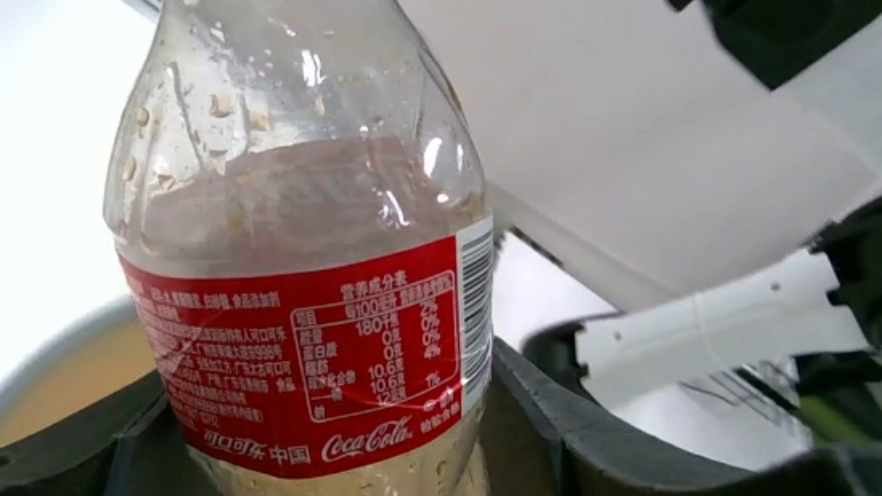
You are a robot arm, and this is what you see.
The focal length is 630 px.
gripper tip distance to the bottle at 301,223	0.075 metres
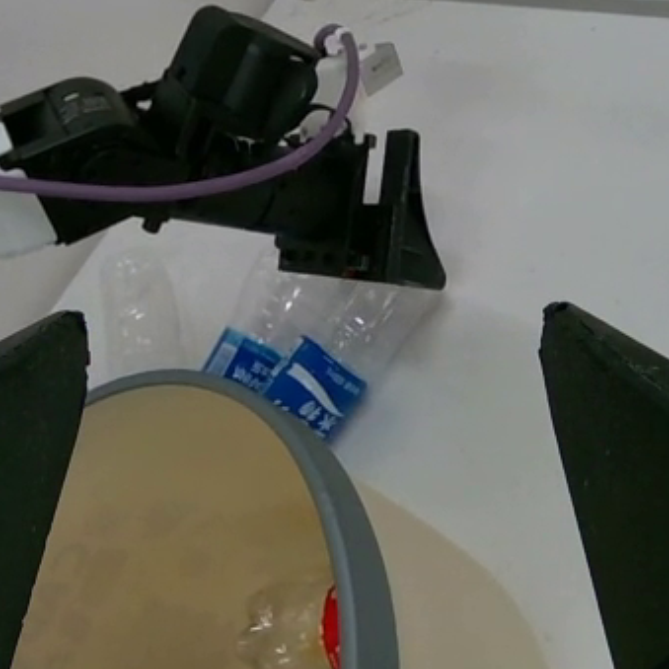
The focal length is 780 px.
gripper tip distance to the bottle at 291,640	0.382 metres
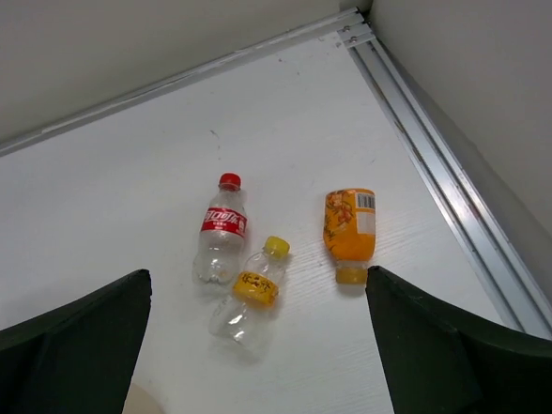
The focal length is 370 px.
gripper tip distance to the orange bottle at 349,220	0.312 metres
